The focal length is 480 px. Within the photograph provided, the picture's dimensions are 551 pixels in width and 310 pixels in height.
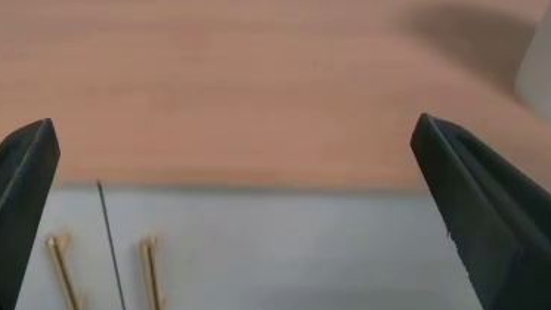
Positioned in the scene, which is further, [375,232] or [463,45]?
[463,45]

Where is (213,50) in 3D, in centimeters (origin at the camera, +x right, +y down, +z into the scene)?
(-6.6, -11.0, 50.0)

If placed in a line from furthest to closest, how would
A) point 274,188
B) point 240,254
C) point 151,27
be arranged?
point 151,27 → point 240,254 → point 274,188

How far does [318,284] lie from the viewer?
0.466m

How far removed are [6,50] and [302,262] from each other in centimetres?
37.3

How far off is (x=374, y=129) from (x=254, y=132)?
9.9 centimetres

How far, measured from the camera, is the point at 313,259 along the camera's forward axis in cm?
43.8

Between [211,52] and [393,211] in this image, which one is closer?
[393,211]

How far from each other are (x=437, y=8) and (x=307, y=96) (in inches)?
12.10

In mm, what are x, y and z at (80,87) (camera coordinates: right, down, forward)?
(-181, -63, 420)

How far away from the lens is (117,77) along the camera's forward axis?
442mm

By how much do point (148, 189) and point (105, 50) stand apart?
0.660 ft

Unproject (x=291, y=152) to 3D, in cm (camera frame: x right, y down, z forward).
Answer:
(1.1, -0.2, 37.2)

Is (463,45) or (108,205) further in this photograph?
(463,45)

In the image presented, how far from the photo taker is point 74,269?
425 mm

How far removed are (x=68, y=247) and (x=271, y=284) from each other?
7.59 inches

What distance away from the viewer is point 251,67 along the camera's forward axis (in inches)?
18.85

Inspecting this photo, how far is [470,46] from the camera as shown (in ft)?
1.825

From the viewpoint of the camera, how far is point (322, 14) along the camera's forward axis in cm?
60.2

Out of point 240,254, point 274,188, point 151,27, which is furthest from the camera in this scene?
point 151,27

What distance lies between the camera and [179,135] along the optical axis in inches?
14.81

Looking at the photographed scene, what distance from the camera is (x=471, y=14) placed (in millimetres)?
634

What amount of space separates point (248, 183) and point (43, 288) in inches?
10.02
